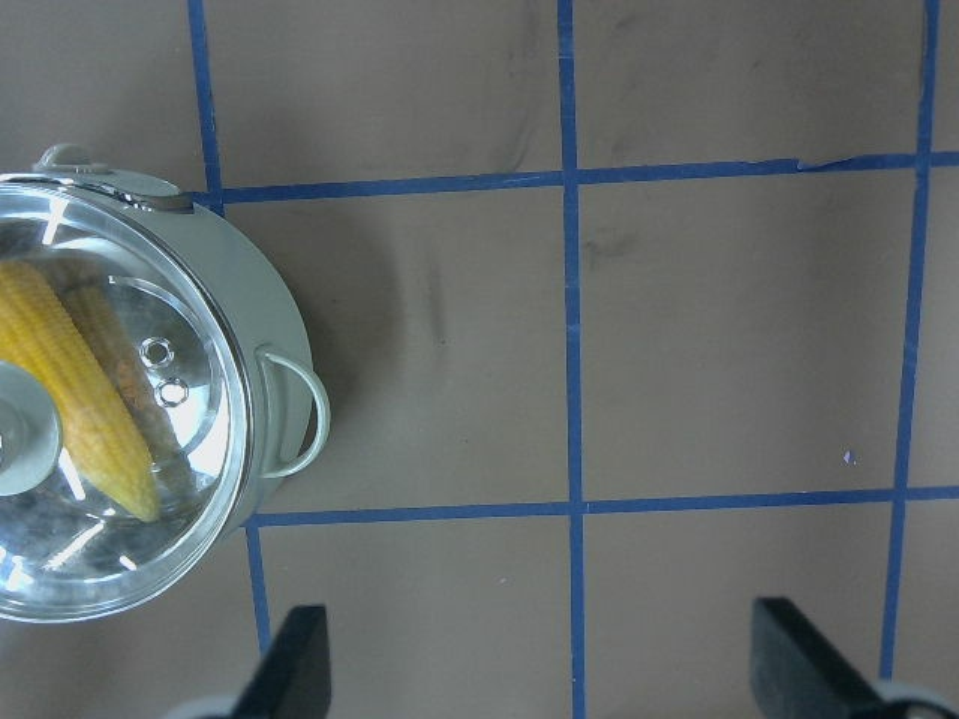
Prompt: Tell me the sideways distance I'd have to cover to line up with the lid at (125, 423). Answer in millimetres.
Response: 227mm to the left

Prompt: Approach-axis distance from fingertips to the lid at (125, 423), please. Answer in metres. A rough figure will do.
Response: 0.26m

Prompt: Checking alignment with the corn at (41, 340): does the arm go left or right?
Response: left

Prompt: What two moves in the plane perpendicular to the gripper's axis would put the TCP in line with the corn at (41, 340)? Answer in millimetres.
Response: 271mm to the left, then 47mm up

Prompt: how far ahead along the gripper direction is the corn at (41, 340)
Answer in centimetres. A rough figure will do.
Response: 25cm

